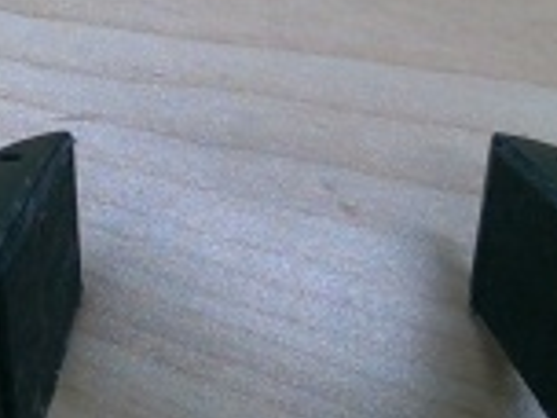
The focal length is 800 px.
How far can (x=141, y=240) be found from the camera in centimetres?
11.3

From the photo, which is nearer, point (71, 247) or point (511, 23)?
point (71, 247)

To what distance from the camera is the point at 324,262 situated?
11.3 cm

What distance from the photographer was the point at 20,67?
12.4 cm

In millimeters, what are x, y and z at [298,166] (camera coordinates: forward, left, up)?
(120, -3, 6)

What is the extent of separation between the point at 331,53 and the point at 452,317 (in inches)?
1.82

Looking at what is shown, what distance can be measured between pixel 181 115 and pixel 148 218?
18mm

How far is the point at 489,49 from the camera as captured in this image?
132 millimetres

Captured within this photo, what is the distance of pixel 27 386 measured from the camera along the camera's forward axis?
0.07m

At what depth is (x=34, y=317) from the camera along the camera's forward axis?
0.08 m

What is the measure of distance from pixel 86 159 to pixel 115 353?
0.03 metres

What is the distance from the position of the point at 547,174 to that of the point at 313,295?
1.49 inches

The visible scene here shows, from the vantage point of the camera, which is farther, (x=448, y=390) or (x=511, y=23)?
(x=511, y=23)

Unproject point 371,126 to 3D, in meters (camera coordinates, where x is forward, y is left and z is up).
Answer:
(0.124, -0.014, 0.013)

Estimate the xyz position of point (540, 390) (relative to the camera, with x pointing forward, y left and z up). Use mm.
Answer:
(85, -27, -19)

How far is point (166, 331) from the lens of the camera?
107 millimetres

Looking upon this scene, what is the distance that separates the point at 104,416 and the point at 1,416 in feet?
0.11

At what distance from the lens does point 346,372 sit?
0.11 m

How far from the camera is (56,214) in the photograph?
0.280 feet

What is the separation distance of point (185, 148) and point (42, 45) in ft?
0.10
